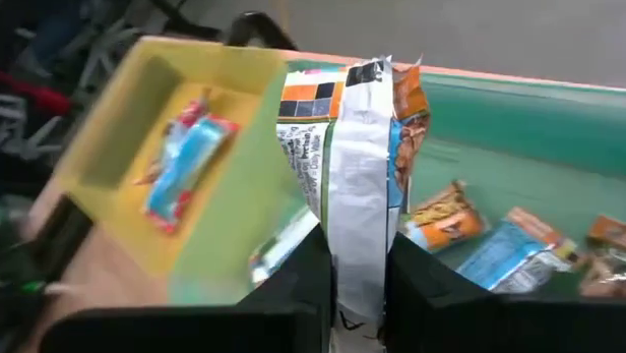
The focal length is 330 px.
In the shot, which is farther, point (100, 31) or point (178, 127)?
point (100, 31)

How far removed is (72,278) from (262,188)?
0.311 meters

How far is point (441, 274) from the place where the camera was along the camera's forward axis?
68 millimetres

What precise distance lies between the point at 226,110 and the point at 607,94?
0.314 meters

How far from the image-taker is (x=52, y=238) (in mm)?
431

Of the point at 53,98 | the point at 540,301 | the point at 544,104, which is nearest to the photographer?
the point at 540,301

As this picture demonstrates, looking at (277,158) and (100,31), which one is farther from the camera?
(100,31)

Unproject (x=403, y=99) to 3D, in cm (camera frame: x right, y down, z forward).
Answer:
(2.5, -2.1, 9.2)

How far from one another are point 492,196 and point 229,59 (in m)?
0.247

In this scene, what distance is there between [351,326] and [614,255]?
0.500 feet

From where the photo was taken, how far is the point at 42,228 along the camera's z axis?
446 millimetres

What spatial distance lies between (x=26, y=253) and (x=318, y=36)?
1.399 m

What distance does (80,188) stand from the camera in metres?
0.358

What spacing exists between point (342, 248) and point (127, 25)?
331.7cm

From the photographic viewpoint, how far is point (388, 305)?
7.9cm

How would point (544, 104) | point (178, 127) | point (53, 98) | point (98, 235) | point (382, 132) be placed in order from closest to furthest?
point (382, 132)
point (544, 104)
point (178, 127)
point (98, 235)
point (53, 98)

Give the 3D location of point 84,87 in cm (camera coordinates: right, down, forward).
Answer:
(-181.6, -70.4, 263.6)

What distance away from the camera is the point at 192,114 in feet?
1.174

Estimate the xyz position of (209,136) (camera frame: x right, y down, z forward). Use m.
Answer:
(-0.104, -0.040, 0.334)

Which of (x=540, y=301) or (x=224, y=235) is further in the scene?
(x=224, y=235)

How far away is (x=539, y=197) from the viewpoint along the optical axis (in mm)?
191

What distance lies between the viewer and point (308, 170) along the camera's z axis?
0.085 m

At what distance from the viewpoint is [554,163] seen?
0.193 meters
